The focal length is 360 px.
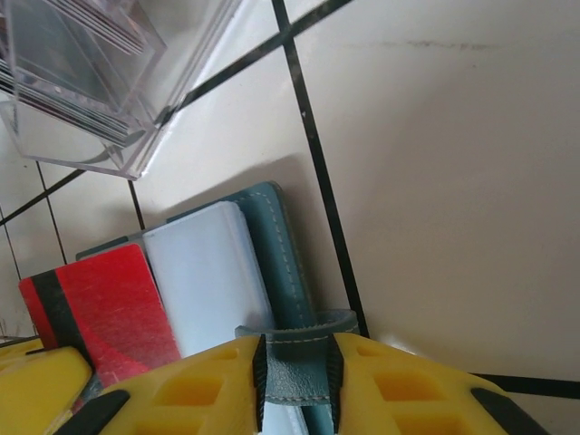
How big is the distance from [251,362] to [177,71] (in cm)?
10.7

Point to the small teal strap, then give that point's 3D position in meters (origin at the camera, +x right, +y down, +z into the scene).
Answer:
(292, 338), at (0.001, 0.032, 0.097)

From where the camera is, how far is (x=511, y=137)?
0.074 meters

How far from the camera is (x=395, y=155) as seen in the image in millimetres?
89

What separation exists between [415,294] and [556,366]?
3.2 cm

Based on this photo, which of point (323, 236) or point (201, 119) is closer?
point (323, 236)

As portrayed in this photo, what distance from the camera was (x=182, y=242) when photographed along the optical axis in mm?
126

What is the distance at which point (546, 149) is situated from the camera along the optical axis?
7.1cm

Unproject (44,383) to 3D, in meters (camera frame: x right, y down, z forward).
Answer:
(-0.093, 0.062, 0.135)

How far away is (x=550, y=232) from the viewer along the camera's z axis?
73 mm

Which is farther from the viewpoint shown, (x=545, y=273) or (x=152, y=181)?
(x=152, y=181)

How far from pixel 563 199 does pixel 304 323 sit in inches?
2.70

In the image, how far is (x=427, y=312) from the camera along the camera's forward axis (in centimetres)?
9.1

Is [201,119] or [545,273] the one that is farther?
[201,119]

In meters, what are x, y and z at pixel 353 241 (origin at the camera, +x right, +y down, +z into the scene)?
(0.018, 0.006, 0.100)

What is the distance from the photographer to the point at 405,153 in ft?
0.287

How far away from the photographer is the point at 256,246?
0.108 meters

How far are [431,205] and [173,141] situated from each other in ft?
0.327
